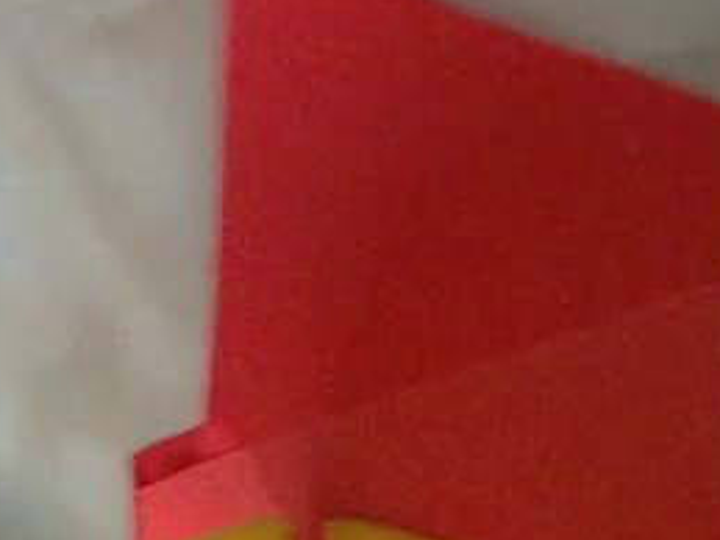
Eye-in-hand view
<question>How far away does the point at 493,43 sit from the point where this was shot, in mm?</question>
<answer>Roughly 64 millimeters from the viewpoint.</answer>
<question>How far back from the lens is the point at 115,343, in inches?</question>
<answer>It's 4.2 inches away.</answer>
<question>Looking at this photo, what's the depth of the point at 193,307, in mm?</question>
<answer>Approximately 96 millimeters.</answer>
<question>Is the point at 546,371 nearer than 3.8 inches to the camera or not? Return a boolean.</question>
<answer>true</answer>
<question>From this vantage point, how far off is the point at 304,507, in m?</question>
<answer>I'd estimate 0.093 meters.</answer>
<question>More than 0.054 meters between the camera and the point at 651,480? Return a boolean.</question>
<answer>true</answer>
